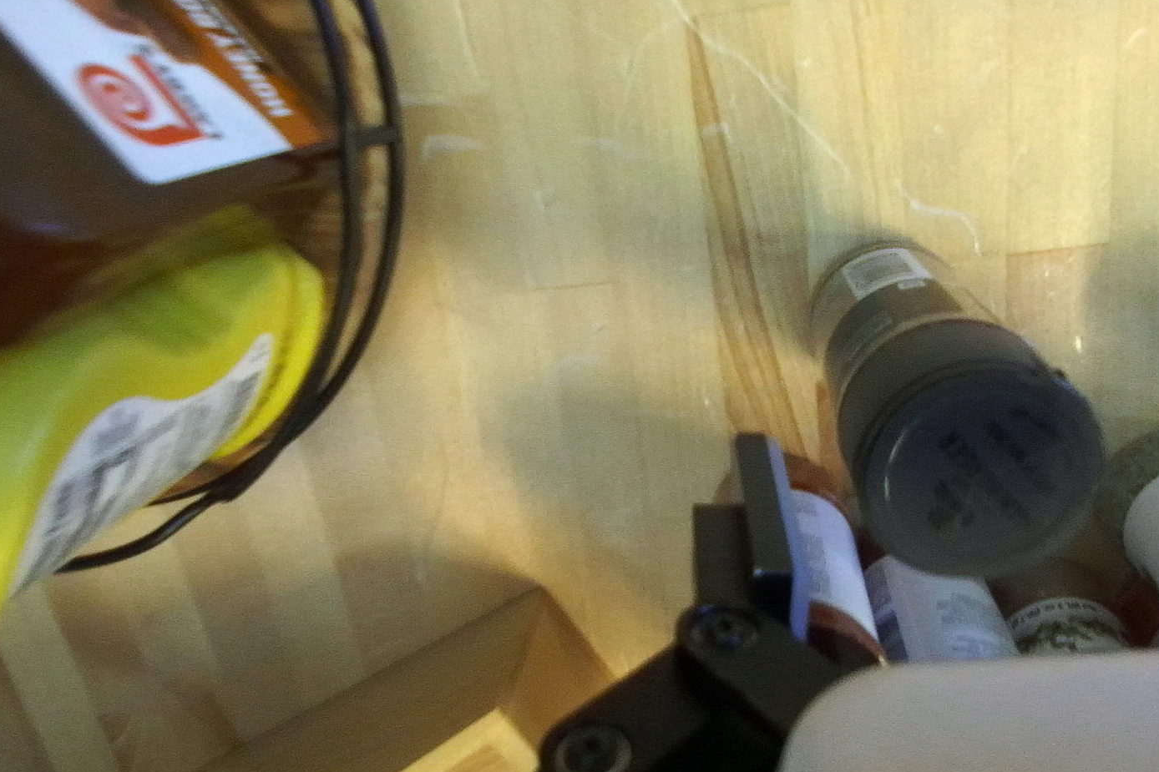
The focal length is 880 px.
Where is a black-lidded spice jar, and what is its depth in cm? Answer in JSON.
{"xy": [966, 426], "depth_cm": 15.1}
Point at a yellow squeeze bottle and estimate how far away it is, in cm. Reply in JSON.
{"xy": [37, 435], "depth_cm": 15.0}
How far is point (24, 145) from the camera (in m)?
0.133
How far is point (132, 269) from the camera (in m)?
0.159
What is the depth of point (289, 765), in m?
0.297
